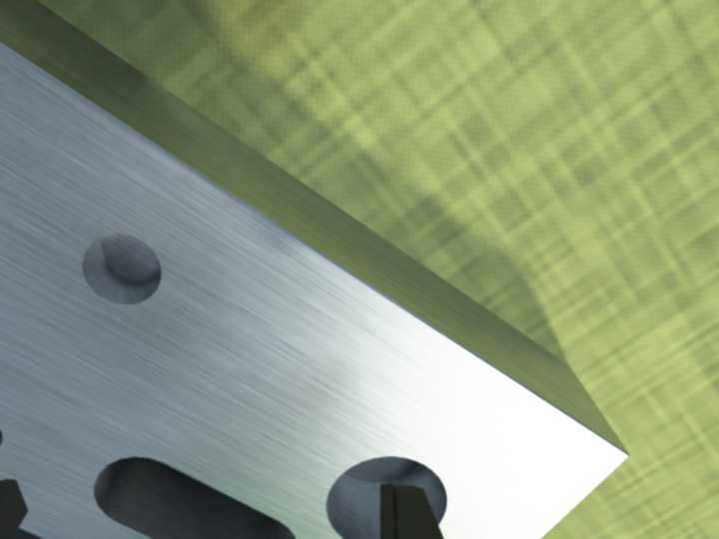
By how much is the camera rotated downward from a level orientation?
67 degrees.
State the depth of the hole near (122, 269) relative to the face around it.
11 millimeters.
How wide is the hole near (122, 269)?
14 millimeters.
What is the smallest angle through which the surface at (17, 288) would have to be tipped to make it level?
0 degrees.
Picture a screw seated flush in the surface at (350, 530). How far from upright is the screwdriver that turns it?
90 degrees.
